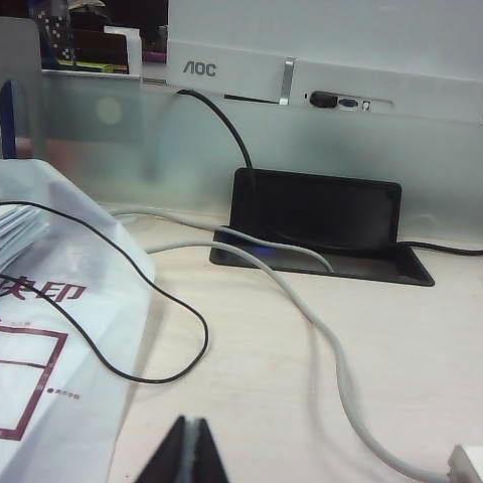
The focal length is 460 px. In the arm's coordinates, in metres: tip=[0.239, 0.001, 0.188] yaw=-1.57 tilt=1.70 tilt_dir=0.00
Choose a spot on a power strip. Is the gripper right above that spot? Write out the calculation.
Power strip: at (472, 463)
Where the gripper would land: below the image
Gap right in the image ≈ 0.151 m
Gap up in the image ≈ 0.123 m
Image right, in the arm's axes = (cos(yaw), sin(yaw)) = (cos(-1.57), sin(-1.57)) = (0.001, -1.000)
Image up, in the arm's axes = (-sin(yaw), cos(yaw)) = (1.000, 0.001)
Move = gap right × image right + gap up × image up = 0.151 × (0.001, -1.000) + 0.123 × (1.000, 0.001) = (0.123, -0.151) m
New position = tip + move = (0.239, 0.001) + (0.123, -0.151) = (0.362, -0.150) m
Length of the move = √(0.123² + (-0.151)²) = 0.195 m
Lined up (within 0.02 m)? 0.195 ≥ 0.02, so no
